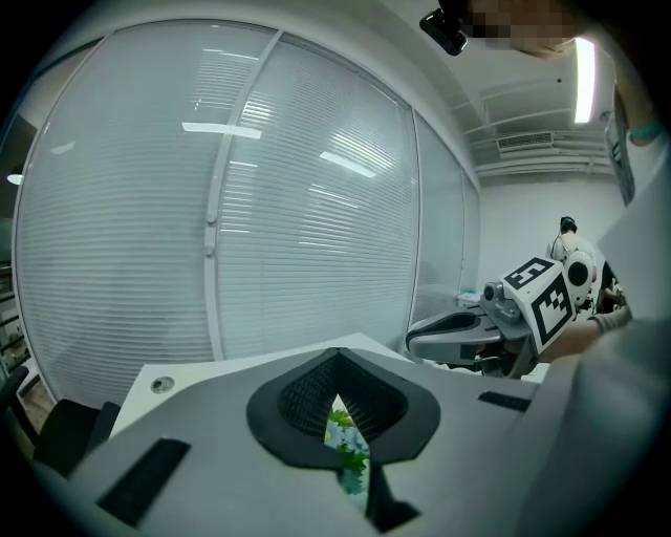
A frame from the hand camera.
Query: How much more depth does the surface at (293, 305) have than the surface at (190, 251)?
1) 381 millimeters
2) 213 millimeters
Result: 2)
Query: nearer the camera? the surface at (339, 279) or the surface at (404, 187)
1) the surface at (339, 279)
2) the surface at (404, 187)
Result: 1)
Query: Are the camera and the surface at (366, 265) less than 330 millimeters apart?
1) Yes
2) No
Result: 2)
Query: Guess how far the surface at (212, 275) is from the lens.
1) 642 millimeters
2) 417 millimeters
Result: 2)
Query: Camera-to-surface at (430, 203) range?
1) 1033 millimeters
2) 4903 millimeters
3) 2250 millimeters
4) 10681 millimeters
Result: 1)
Query: how far apart the surface at (190, 251) and the surface at (212, 275)
1) 30 millimeters
2) 56 millimeters
3) 105 millimeters
4) 16 millimeters
Result: 3)
